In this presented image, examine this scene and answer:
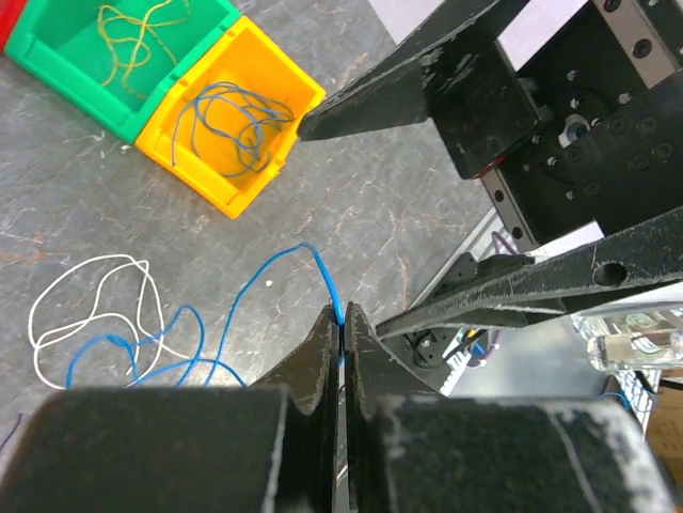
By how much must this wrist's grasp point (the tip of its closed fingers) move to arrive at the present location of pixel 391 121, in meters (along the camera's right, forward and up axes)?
(0.023, 0.049, 0.084)

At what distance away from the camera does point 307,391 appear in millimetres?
74

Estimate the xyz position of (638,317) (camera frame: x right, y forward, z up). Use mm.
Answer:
(555, 791, -115)

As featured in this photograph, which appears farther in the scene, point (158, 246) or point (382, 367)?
point (158, 246)

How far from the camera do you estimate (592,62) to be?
6.39 inches

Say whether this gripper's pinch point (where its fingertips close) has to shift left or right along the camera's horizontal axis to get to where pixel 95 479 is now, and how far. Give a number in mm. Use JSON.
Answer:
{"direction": "left", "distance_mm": 16}

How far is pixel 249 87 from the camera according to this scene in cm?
51.2

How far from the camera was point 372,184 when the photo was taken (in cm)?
60.3

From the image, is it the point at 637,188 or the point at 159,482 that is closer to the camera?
the point at 159,482

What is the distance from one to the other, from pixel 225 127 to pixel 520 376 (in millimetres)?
581

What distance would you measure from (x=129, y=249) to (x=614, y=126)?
39.9 centimetres

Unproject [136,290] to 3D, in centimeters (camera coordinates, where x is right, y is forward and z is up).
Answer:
(-20.2, 39.6, -3.1)

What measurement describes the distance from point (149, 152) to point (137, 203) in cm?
5.4

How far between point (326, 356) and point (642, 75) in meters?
0.14

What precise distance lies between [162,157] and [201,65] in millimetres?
96

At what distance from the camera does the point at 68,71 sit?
366mm

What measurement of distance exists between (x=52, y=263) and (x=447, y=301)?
1.194 ft

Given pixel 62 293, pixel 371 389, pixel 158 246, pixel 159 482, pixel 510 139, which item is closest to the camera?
pixel 159 482

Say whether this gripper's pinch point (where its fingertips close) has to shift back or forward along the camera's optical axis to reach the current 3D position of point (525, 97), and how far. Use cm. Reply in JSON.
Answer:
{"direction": "forward", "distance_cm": 2.3}

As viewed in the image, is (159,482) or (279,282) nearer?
(159,482)

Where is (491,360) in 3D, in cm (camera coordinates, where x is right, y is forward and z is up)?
(22.4, 65.2, -16.1)

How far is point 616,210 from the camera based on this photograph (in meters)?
0.16

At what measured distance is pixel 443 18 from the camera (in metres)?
0.16

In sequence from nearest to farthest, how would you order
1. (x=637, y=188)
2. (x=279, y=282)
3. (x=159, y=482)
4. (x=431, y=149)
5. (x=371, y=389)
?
(x=159, y=482), (x=371, y=389), (x=637, y=188), (x=279, y=282), (x=431, y=149)

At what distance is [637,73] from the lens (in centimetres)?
15.2

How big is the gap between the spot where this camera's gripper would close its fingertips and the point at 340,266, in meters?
0.39

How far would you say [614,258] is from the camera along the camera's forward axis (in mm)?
133
